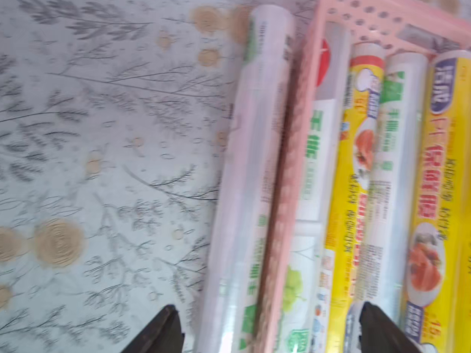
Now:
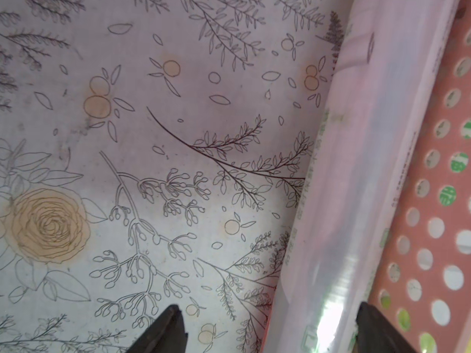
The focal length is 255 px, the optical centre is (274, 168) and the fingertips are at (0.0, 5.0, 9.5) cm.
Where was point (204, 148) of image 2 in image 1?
[158, 185]
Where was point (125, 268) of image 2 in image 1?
[107, 268]
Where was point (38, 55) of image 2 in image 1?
[61, 142]
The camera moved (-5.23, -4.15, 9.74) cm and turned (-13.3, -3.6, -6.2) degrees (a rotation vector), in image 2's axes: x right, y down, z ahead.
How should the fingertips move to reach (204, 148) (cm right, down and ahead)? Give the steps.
In image 1: (158, 185)
Lens distortion: small, but non-square pixels can throw off triangulation
Depth by eye ~ 14.3 cm
Right of the camera = (x - centre x) * depth / focal length = (204 - 274) * 14.3 / 255 = -3.9 cm
Down from the camera = (y - centre y) * depth / focal length = (148 - 168) * 14.3 / 255 = -1.1 cm
Offset = (right, down, depth) - fingertips = (-3.9, -1.1, 14.3) - (0.0, 5.0, 9.5) = (-3.9, -6.1, 4.8) cm
Between the fingers? no
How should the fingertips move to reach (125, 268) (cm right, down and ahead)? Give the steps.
In image 1: (107, 268)
Lens distortion: small
With the camera's turn undone = (107, 268) rotated by (13.3, 3.6, 6.2) degrees = (131, 186)
Parallax in y = 186 - 268 = -82 px
Pixels from centre = 186 - 168 = 18 px
Depth = (focal length * move down - pixels from centre * move ahead) / parallax = (255 * (-4.15) - 18 * 9.74) / (-82) = (-1058.25 - 175.32) / (-82) = -1233.57 / (-82) = 15.0 cm
Right of the camera ~ -8.7 cm
Down from the camera ~ 5.5 cm
Offset = (right, down, depth) - fingertips = (-8.7, 5.5, 15.0) - (0.0, 5.0, 9.5) = (-8.7, 0.5, 5.5) cm
Between the fingers? no
